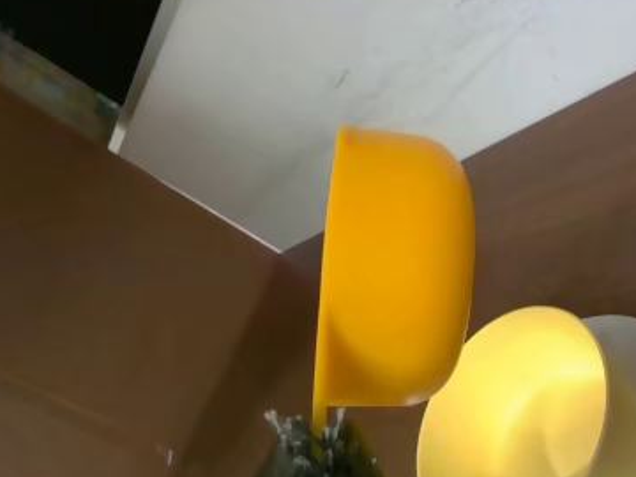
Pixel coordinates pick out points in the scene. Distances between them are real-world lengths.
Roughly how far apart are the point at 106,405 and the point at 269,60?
0.610 metres

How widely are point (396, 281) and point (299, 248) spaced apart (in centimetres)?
93.4

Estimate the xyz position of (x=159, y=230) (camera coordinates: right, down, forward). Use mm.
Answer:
(-285, -14, 1041)

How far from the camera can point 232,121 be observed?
80.9cm

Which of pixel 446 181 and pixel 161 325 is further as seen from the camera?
pixel 161 325

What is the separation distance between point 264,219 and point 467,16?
60.2 cm

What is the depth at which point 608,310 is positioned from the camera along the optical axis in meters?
0.366

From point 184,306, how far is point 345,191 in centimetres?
95.2

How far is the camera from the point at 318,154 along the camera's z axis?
0.786 metres

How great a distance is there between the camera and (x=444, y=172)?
0.114 meters

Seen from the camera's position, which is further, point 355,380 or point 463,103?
point 463,103

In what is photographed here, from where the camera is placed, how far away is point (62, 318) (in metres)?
0.935

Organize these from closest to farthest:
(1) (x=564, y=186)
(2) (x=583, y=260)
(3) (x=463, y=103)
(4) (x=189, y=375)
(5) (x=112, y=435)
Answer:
(2) (x=583, y=260)
(1) (x=564, y=186)
(3) (x=463, y=103)
(5) (x=112, y=435)
(4) (x=189, y=375)

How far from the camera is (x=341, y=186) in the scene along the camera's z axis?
107mm

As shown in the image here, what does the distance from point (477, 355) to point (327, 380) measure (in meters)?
0.238

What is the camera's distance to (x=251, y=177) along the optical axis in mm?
921

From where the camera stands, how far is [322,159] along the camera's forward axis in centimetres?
79.7

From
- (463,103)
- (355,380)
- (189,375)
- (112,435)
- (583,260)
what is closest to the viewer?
(355,380)

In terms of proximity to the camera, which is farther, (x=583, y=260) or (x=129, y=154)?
(x=129, y=154)

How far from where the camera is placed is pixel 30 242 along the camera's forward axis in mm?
946

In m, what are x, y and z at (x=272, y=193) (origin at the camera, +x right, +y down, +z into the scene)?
(-0.073, -0.074, 0.939)

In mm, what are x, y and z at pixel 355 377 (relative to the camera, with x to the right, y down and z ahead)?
(7, 25, 105)

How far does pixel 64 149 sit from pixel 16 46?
209mm
